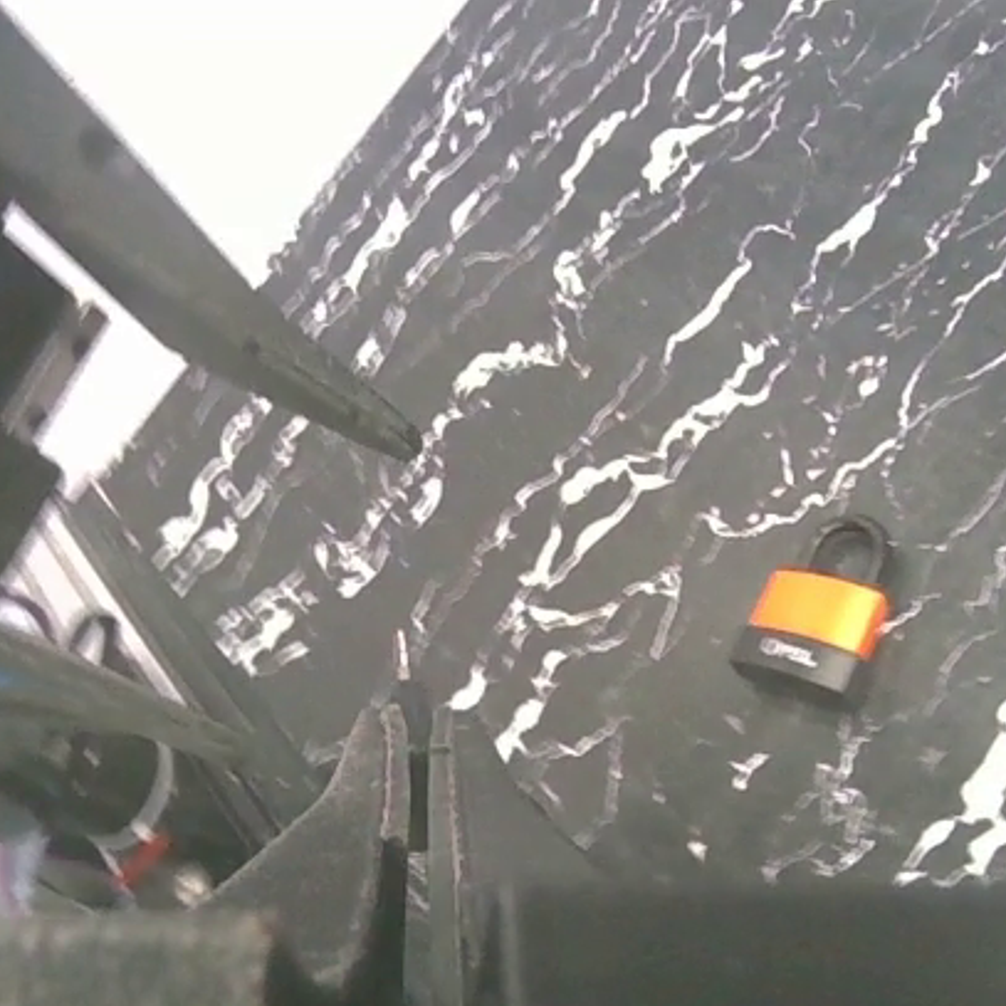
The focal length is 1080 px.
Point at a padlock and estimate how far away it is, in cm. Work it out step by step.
Location: (807, 643)
Edge pixels: (769, 582), (881, 629)
Apparent size = sqrt((881 - 769)**2 + (629 - 582)**2) = 121 px
True size ~ 4.2 cm
Depth = focal length * true size / apparent size = 1080 * 4.2 / 121 = 37.5 cm
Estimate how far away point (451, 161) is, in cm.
65.8
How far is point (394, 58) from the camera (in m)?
0.747
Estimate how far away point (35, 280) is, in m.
0.216
